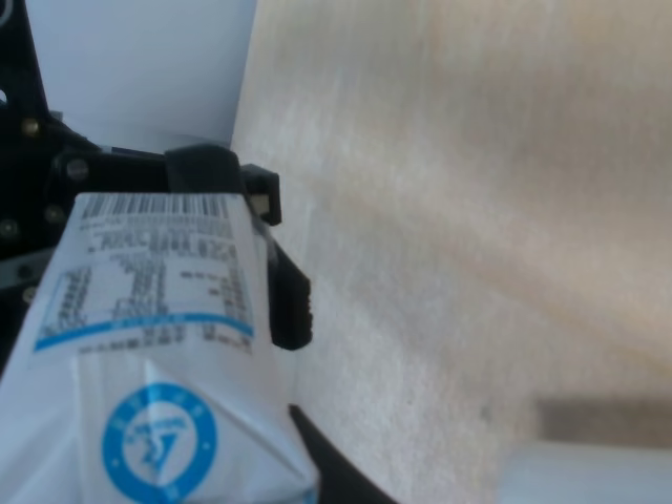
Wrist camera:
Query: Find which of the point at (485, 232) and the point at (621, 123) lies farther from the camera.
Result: the point at (485, 232)
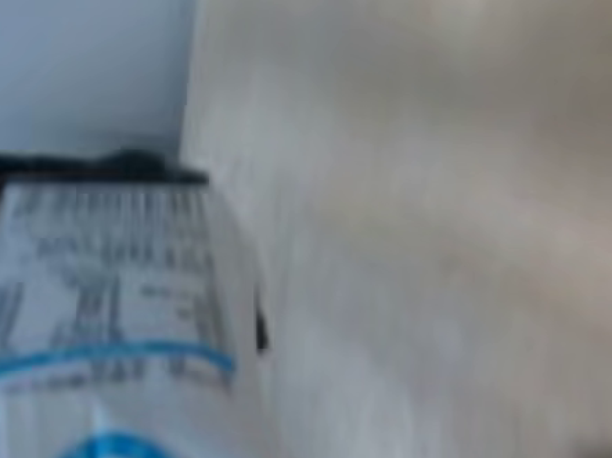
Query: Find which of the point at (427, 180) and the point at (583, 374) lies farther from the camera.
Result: the point at (427, 180)
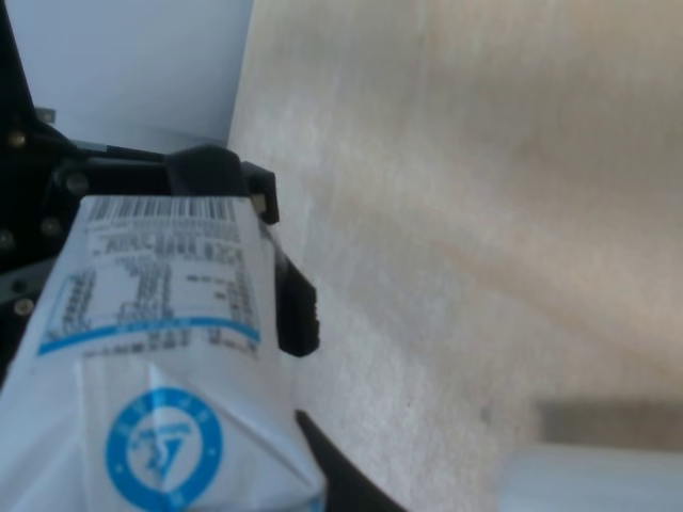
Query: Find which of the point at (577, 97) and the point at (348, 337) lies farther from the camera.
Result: the point at (348, 337)
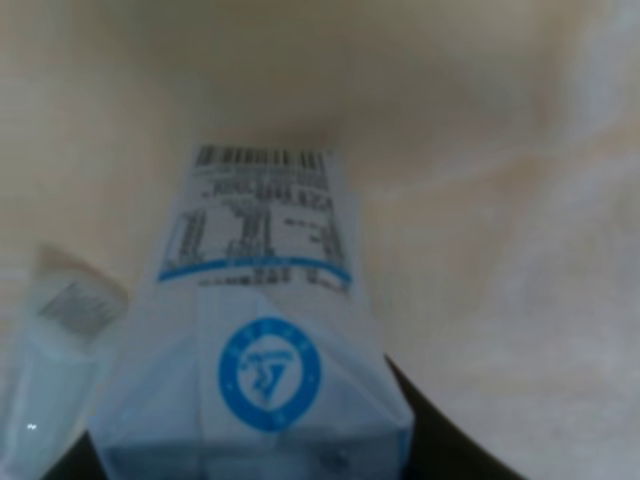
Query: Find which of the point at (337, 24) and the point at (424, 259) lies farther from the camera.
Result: the point at (424, 259)
